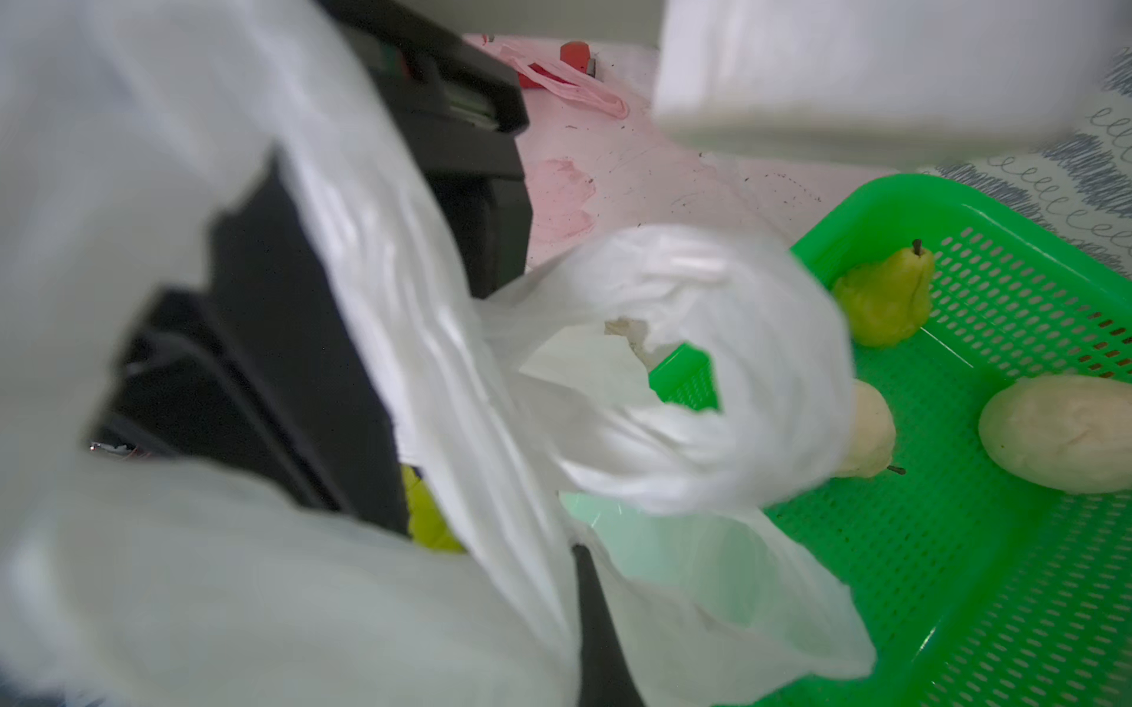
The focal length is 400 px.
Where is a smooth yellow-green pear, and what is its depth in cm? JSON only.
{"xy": [882, 293], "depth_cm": 29.6}
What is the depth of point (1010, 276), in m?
0.289
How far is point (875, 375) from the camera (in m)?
0.333
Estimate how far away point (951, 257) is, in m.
0.310
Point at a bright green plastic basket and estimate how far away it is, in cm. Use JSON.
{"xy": [984, 565], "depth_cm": 27.4}
